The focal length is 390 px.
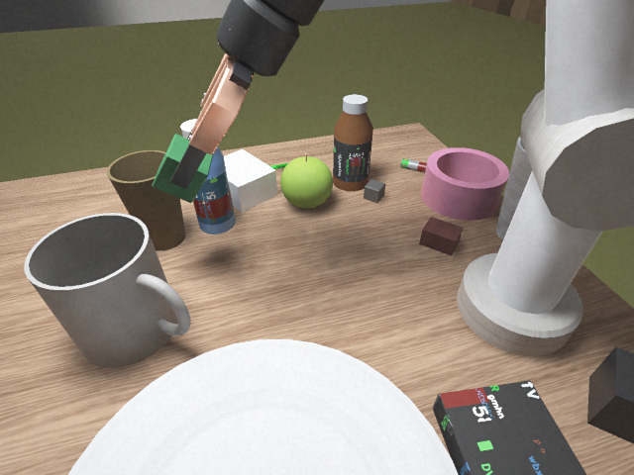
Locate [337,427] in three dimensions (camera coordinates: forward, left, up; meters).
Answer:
(0.291, -0.015, -0.143)

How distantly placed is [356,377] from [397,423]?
45 millimetres

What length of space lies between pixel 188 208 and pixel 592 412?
468 millimetres

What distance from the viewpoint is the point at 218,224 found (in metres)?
0.460

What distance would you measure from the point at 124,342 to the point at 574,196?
0.347 m

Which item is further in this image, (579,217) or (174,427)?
(174,427)

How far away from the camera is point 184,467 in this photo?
0.272 meters

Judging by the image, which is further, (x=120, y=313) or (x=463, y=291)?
(x=463, y=291)

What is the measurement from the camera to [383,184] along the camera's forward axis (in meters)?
0.511

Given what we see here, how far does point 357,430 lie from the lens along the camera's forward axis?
11.29 inches

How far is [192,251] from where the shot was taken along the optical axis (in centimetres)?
44.6

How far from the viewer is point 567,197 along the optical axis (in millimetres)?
245

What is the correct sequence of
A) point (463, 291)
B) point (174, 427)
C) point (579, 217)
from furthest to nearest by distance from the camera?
point (463, 291), point (174, 427), point (579, 217)

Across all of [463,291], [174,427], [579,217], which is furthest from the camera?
[463,291]

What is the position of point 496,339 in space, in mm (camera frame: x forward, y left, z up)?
(339, -158, -90)

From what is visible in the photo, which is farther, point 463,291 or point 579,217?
point 463,291

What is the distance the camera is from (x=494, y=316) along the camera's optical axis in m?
0.332

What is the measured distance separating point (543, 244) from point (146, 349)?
0.334 metres

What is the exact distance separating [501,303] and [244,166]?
34.4 centimetres

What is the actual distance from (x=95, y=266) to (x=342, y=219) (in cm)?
27.6

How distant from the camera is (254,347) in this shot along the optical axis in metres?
0.331

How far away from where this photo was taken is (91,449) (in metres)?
0.270

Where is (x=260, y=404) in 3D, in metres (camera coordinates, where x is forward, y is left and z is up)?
(0.305, 0.045, -0.131)
